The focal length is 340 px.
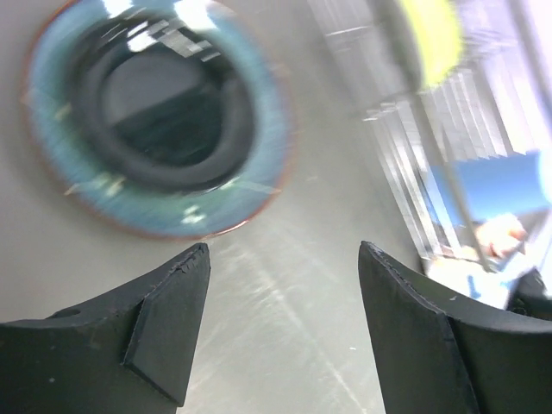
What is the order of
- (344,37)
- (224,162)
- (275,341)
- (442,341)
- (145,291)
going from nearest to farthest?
(442,341) < (145,291) < (224,162) < (275,341) < (344,37)

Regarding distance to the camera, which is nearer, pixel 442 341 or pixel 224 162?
pixel 442 341

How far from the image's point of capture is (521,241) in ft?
1.83

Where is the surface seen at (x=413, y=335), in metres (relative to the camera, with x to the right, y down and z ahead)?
(0.034, 0.033, 0.085)

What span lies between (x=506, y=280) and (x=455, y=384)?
0.49 metres

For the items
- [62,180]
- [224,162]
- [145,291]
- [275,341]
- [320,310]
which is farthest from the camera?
[320,310]

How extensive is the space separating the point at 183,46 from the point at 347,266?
0.927ft

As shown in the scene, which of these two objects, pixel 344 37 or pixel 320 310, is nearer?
pixel 320 310

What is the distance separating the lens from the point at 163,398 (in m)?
0.10

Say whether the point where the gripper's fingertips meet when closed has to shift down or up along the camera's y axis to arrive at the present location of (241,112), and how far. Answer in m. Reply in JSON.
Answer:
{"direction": "up", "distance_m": 0.104}

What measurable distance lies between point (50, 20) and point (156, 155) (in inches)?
4.53

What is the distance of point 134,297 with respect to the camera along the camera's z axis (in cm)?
8.7

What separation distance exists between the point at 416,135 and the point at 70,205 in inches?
17.23

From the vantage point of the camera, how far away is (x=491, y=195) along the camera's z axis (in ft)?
1.24

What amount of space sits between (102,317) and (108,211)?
190 millimetres

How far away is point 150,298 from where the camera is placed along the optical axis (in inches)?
3.42

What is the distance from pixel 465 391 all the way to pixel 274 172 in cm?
26.3

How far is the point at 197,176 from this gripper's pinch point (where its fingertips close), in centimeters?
14.5

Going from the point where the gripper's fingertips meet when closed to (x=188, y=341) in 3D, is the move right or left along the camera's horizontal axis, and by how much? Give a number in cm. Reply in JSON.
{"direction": "left", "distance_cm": 3.4}

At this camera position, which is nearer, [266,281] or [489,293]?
[266,281]

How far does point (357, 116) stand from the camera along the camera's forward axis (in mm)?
434

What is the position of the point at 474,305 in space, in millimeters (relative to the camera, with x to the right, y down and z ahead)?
(47, 24, 81)

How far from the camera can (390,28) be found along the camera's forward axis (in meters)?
0.32

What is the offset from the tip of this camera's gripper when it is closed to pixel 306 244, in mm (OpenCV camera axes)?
(28, 21, 218)

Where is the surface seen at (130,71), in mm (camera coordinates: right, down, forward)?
(-118, -107, 263)

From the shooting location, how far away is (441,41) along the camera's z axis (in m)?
0.30

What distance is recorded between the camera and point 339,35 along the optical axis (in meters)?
0.44
